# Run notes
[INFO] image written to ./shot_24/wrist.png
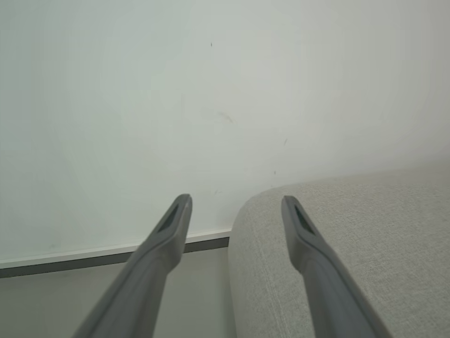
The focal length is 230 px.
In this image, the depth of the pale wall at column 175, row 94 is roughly 55.9 cm.
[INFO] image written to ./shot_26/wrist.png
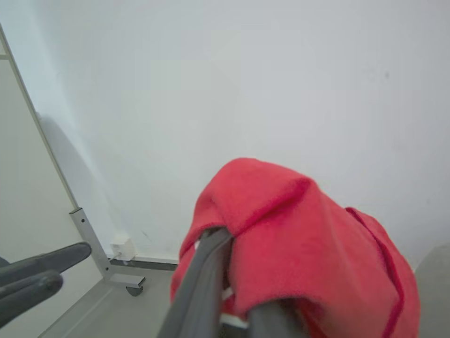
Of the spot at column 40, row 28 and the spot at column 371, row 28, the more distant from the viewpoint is the spot at column 40, row 28.
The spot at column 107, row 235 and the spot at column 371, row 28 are 120.2 cm apart.
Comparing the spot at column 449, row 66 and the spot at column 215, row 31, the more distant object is the spot at column 215, row 31.
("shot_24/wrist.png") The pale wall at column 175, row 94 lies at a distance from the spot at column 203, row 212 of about 34.0 cm.
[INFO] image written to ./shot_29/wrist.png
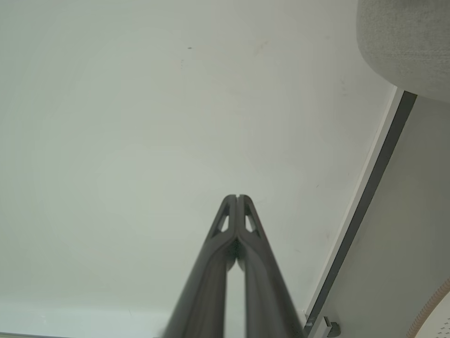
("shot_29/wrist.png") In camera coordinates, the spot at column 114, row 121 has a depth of 61.7 cm.
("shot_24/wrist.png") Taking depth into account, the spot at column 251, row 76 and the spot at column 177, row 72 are 17.1 cm apart.
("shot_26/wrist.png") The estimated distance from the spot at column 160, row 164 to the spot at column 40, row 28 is 59.4 cm.
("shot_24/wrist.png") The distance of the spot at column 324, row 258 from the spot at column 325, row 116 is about 61.4 cm.
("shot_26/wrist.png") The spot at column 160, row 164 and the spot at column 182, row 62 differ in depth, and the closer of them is the spot at column 182, row 62.
